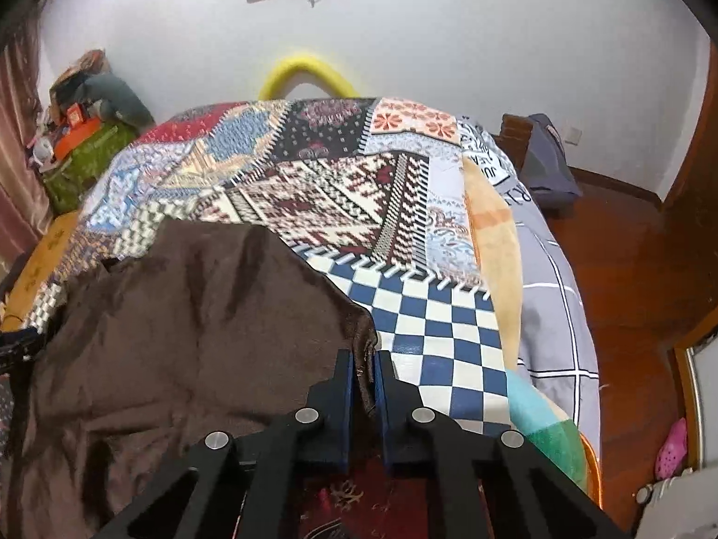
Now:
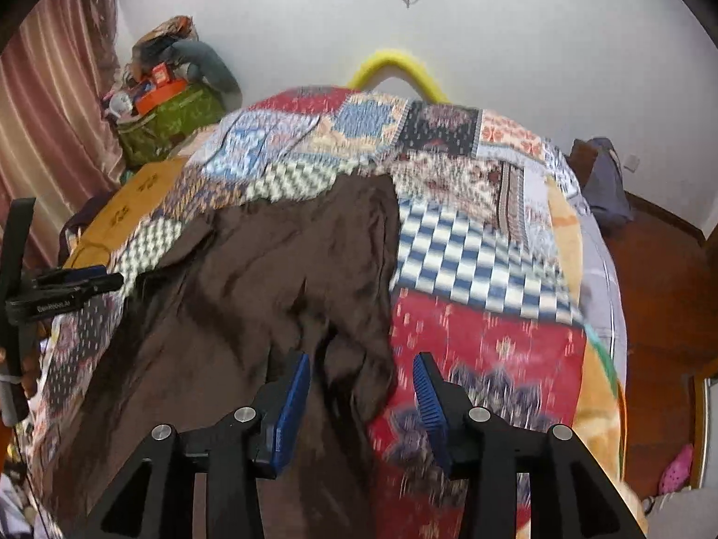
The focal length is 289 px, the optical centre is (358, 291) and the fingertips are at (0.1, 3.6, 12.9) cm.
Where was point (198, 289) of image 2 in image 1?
[44, 380]
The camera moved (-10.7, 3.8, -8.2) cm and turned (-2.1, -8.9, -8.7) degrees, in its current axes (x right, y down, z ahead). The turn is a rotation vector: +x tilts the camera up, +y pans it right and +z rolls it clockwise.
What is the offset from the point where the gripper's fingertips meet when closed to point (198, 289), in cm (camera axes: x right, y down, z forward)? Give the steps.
Match in image 1: (44, 380)
Lens distortion: too large to triangulate
Estimated depth ~ 23.9 cm
Right of the camera ~ -14.9 cm
Down from the camera ~ -0.2 cm
Offset = (right, down, depth) - fingertips = (-14.9, -0.2, 23.9) - (0.1, 3.6, 12.9) = (-15.0, -3.8, 11.0) cm
Would closing now pinch that exact spot? no
